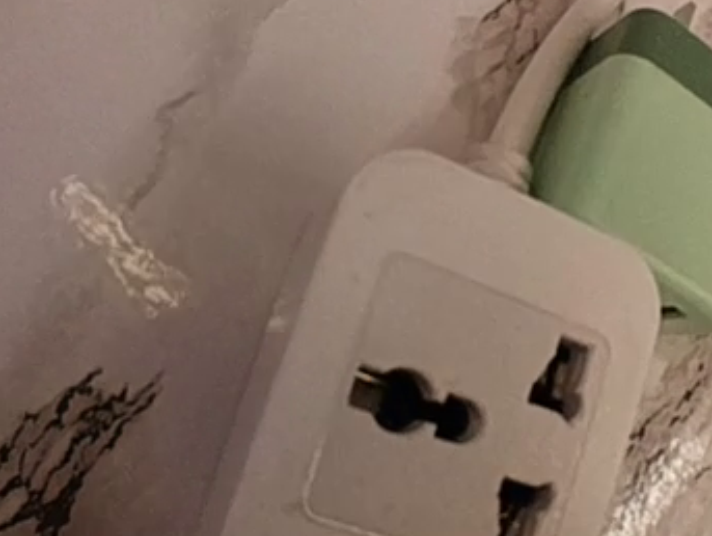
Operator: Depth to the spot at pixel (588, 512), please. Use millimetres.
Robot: Maybe 86 millimetres.
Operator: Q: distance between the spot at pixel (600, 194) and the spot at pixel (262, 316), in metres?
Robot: roughly 0.056 metres
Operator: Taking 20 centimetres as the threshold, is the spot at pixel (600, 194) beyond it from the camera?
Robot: No
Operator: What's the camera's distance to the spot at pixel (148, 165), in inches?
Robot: Somewhere near 4.3 inches.
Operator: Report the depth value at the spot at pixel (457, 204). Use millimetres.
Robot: Around 87 millimetres.
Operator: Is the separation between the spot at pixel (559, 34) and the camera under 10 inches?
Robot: Yes
